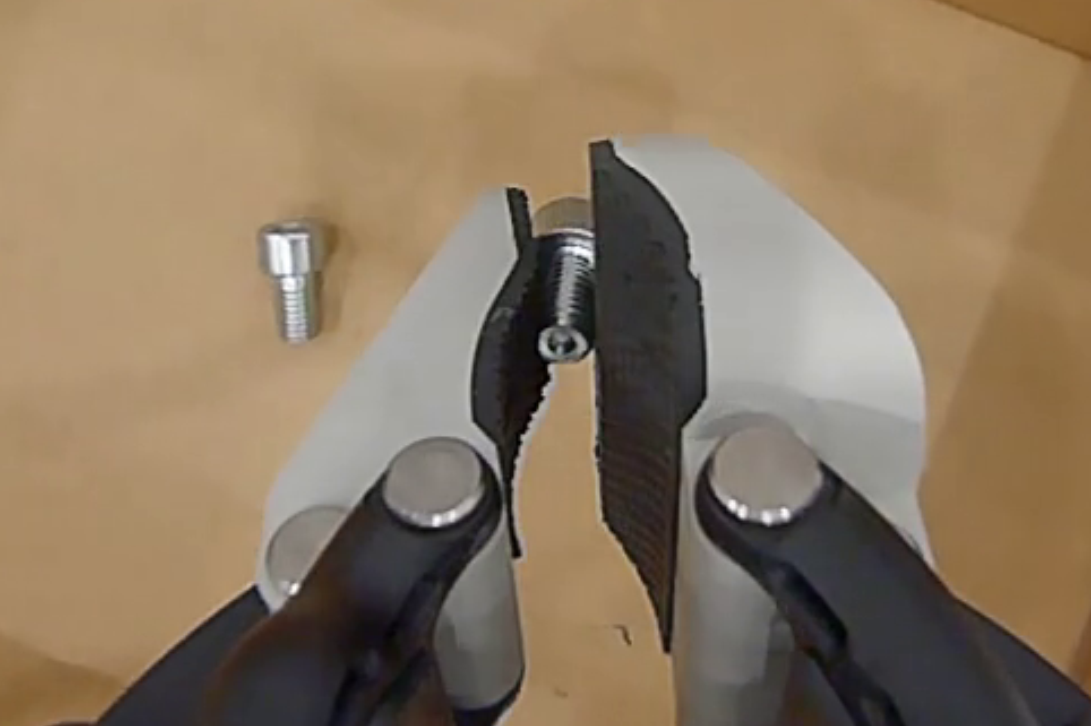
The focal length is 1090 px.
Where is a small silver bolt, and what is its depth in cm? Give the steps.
Location: (295, 252)
Edges: (294, 220), (294, 342)
Apparent size = 342 - 220 = 122 px
True size: about 2.4 cm
Depth = focal length * true size / apparent size = 1090 * 2.4 / 122 = 21.4 cm
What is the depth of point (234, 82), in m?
0.206
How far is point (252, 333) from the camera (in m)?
0.209
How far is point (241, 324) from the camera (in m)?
0.208
